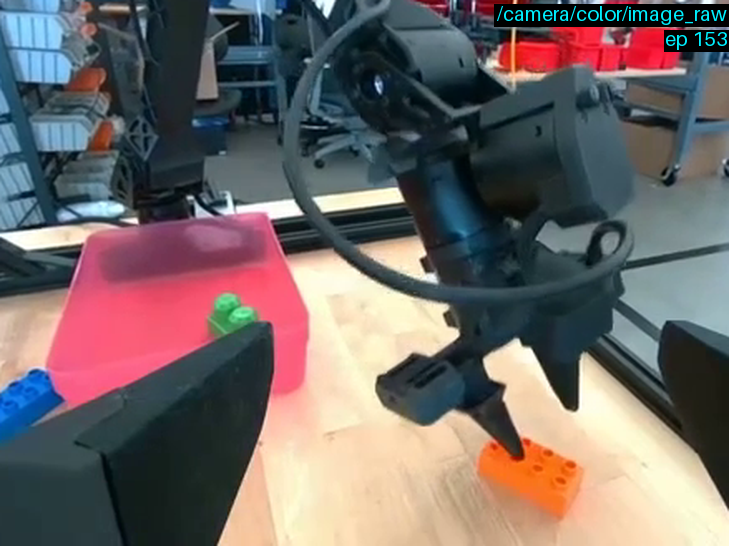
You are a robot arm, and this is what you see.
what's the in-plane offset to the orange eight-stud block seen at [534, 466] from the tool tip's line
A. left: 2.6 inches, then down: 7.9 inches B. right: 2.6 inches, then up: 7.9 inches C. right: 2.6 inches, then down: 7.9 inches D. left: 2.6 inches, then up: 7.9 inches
C
